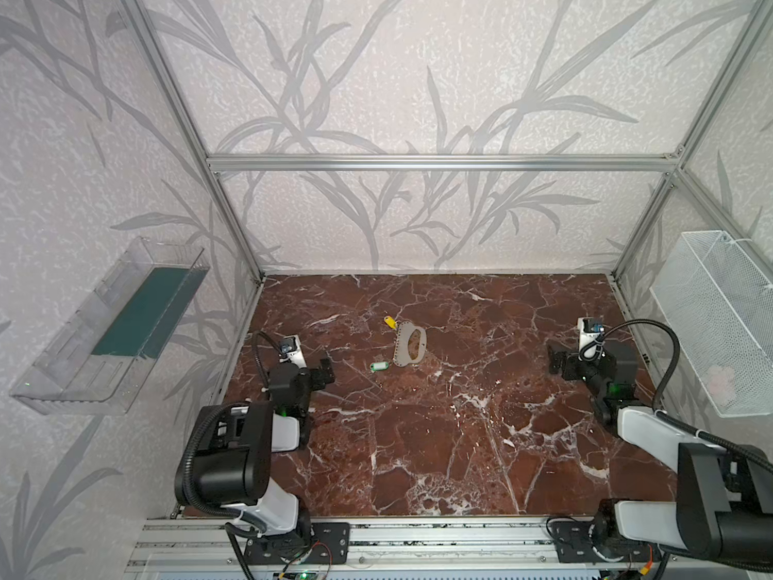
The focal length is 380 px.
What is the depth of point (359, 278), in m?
1.223
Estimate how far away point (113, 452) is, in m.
0.704
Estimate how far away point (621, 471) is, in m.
0.857
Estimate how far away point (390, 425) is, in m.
0.918
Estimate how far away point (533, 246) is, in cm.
121.6
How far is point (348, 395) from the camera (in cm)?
96.3
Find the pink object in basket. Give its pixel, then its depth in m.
(719, 380), 0.747 m
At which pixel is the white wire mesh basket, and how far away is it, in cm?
(742, 361), 78.4 cm
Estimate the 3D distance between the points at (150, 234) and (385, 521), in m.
0.777
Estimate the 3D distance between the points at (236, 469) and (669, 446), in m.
0.569
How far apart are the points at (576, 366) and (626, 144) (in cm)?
58.5
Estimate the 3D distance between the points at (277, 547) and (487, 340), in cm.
68.5
